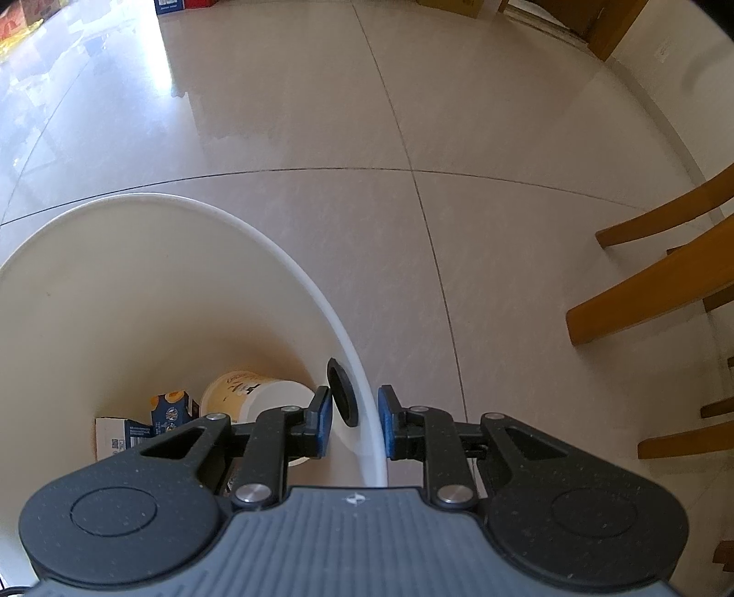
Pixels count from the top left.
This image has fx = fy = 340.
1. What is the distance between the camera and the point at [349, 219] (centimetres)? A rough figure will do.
45 centimetres
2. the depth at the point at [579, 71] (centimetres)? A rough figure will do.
87 centimetres
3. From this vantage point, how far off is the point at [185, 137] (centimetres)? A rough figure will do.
43 centimetres
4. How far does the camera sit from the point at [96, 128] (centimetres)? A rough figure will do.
41 centimetres
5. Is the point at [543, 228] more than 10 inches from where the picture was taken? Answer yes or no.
yes
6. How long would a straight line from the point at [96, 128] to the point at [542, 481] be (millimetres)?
721 millimetres
